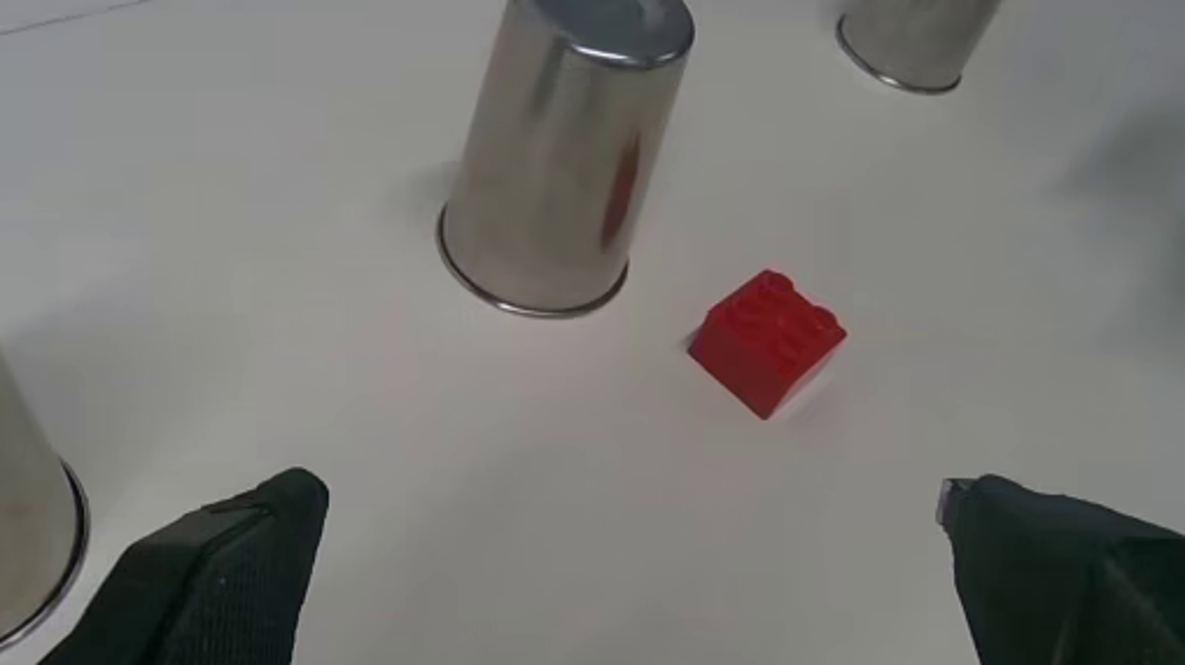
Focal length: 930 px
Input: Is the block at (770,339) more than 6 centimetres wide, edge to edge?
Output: no
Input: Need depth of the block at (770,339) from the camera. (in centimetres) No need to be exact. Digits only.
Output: 26
